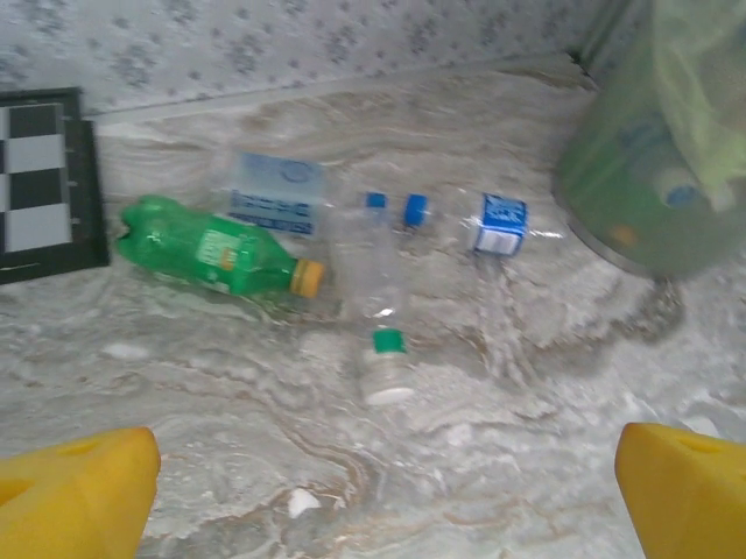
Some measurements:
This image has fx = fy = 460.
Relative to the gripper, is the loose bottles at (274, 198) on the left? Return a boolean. true
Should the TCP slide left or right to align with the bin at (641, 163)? right
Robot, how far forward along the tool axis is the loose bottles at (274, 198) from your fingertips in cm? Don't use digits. thirty-two centimetres
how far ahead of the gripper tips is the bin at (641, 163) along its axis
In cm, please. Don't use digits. thirty-five centimetres
